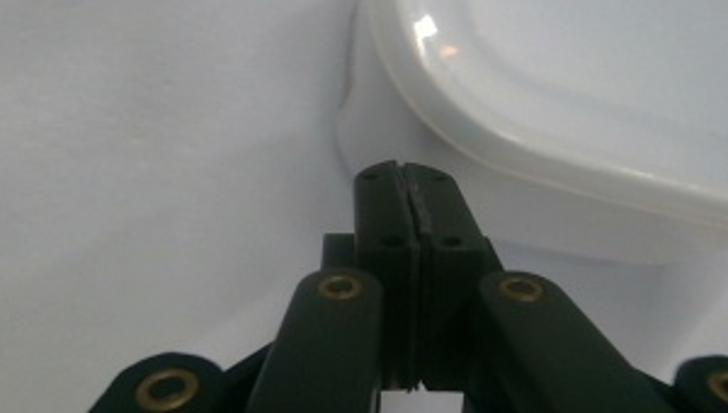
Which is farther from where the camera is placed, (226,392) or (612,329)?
(612,329)

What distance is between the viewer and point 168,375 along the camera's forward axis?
2.42 inches

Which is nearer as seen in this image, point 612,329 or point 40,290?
point 40,290

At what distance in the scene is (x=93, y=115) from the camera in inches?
5.17

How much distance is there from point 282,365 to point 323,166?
0.088 m

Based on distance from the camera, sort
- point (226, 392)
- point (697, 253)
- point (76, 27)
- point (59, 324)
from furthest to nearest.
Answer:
point (697, 253) > point (76, 27) > point (59, 324) > point (226, 392)

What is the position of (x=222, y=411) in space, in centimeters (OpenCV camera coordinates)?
(-1.6, 2.3, 5.8)

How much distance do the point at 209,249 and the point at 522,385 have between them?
90 millimetres

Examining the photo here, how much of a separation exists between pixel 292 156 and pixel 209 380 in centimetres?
8.8

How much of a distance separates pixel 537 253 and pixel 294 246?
71mm

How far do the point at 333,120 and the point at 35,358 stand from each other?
3.63 inches

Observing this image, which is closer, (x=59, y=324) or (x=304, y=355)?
(x=304, y=355)

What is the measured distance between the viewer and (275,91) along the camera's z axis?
0.146 metres

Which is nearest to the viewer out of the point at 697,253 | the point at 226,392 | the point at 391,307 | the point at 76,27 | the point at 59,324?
the point at 226,392

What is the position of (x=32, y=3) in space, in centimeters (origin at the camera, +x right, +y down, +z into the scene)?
(-8.5, -5.2, 13.5)

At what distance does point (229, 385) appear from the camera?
0.062 m

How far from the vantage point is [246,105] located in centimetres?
14.3

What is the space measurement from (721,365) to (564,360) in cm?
2.0

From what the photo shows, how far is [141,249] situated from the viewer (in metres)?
0.125

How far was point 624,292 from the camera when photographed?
15.9 cm

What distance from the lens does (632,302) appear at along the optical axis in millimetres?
158

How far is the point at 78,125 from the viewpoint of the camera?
5.11 inches

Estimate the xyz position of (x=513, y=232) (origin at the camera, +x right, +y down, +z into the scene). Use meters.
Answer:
(0.042, 0.007, 0.147)
